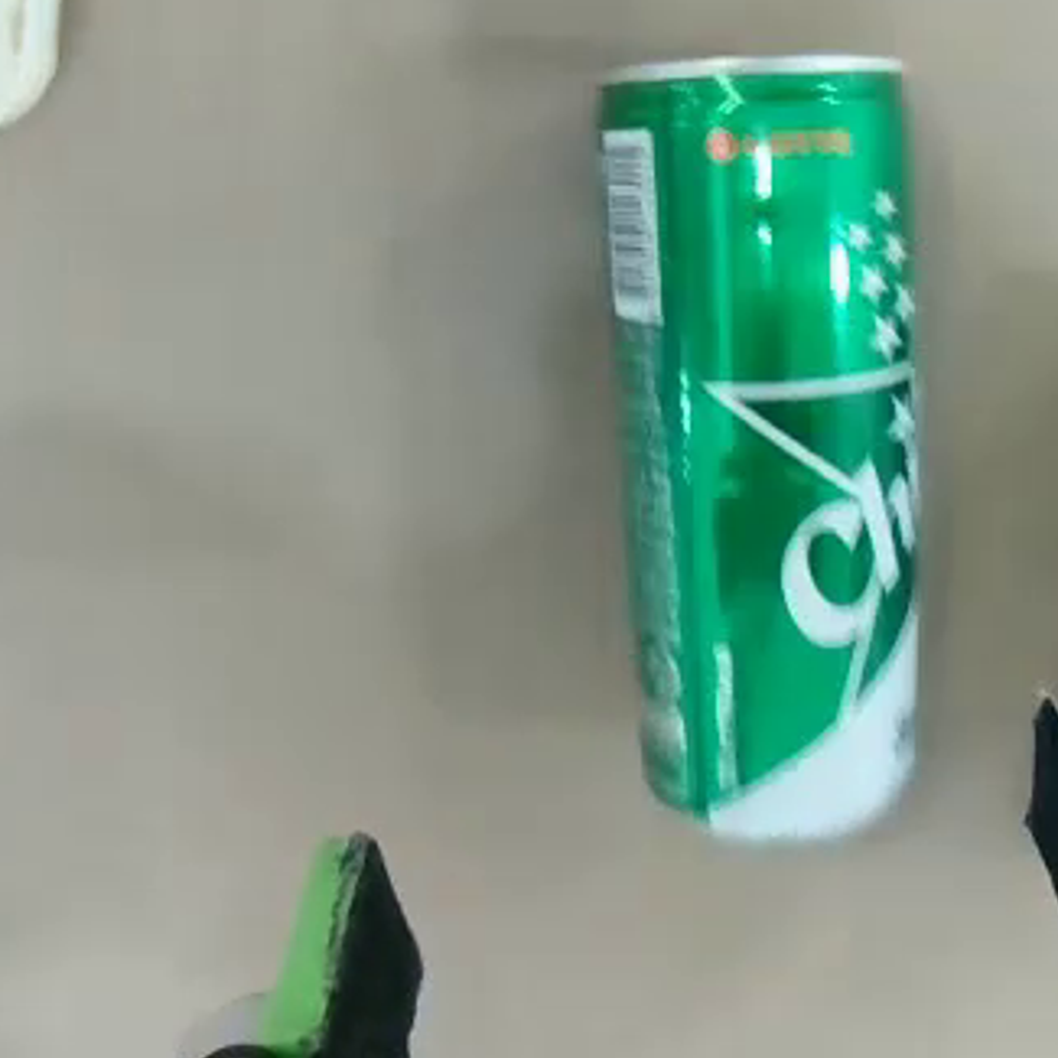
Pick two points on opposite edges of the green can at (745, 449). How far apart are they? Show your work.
True size ≈ 4.7 cm
Opposite edges: (627, 456), (916, 440)
Apparent size = √((916 − 627)² + (456 − 440)²) = 289 px
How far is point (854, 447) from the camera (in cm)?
18.2
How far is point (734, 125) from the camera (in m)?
0.168
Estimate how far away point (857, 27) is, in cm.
21.1
